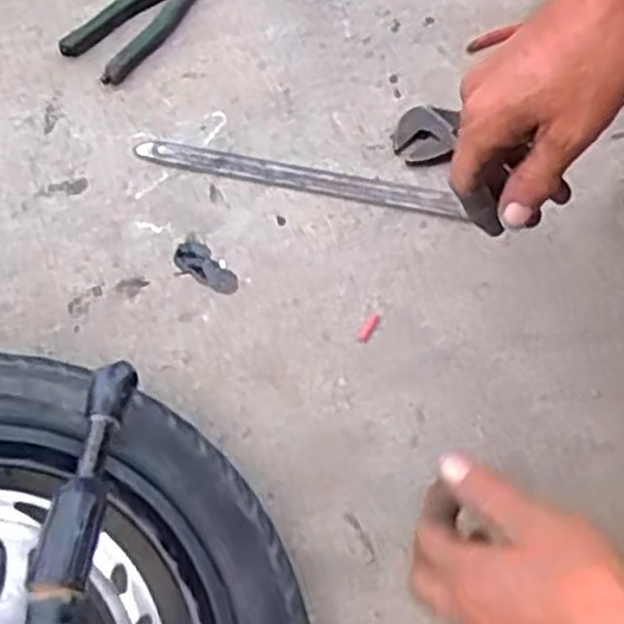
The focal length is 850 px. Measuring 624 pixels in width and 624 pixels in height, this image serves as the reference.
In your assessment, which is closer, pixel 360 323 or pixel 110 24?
pixel 360 323

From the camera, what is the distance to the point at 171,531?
0.478 m

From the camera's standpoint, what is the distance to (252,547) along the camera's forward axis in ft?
1.578

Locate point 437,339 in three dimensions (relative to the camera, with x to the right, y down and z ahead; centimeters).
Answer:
(8.7, 1.7, 59.9)

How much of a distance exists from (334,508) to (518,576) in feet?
0.565

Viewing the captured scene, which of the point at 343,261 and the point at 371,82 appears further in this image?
the point at 371,82

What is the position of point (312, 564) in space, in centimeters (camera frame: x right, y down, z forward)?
(-0.1, 15.1, 54.0)

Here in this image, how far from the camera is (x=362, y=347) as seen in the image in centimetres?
59.3

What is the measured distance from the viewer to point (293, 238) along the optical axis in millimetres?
617

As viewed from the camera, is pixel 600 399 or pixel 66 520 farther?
pixel 600 399

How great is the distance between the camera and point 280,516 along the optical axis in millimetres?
551

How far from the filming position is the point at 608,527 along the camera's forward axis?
0.553 metres

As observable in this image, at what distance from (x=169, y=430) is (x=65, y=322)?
0.151m

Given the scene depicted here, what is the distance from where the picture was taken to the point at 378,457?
0.568m

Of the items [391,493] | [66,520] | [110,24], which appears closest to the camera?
[66,520]

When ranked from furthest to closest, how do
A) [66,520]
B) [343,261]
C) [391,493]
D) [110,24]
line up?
[110,24], [343,261], [391,493], [66,520]

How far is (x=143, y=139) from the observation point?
2.116ft

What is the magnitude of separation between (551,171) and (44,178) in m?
0.379

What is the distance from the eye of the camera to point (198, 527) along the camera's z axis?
18.84 inches

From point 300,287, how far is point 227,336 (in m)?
0.062

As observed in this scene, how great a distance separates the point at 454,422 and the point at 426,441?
23 mm

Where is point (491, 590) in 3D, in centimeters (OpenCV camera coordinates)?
(8.2, 12.5, 41.0)

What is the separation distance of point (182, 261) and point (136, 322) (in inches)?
2.16
